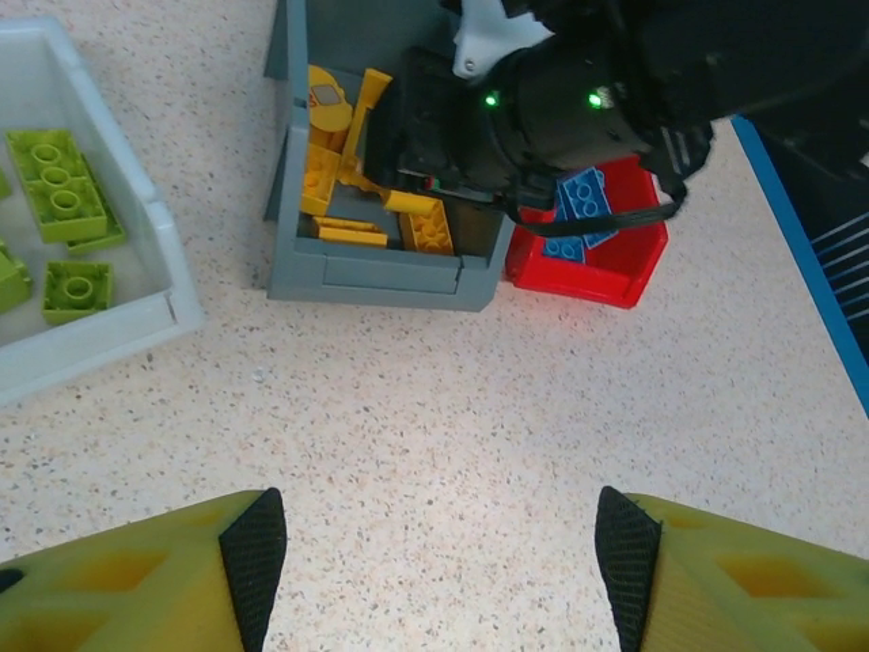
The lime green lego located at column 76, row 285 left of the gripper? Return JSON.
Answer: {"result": true}
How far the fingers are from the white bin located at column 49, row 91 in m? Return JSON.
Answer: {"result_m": 0.364}
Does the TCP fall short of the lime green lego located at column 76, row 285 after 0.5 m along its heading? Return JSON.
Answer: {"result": false}
